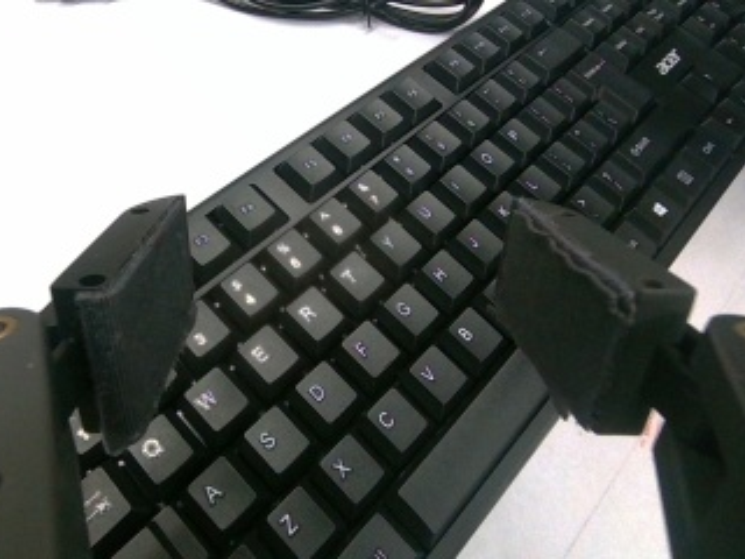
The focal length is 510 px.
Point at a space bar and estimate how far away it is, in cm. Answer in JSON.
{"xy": [441, 485], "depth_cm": 13.6}
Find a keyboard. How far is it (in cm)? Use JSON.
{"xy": [348, 429], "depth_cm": 14.2}
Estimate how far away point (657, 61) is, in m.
0.236
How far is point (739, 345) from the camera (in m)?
0.067
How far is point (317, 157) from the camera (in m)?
0.178
